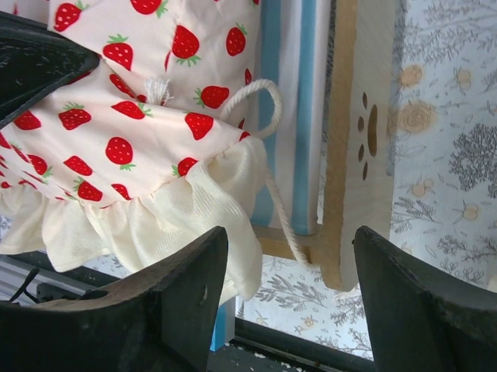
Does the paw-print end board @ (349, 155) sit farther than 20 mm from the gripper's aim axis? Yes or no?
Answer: yes
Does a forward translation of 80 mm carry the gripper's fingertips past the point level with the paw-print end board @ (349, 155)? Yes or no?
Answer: yes
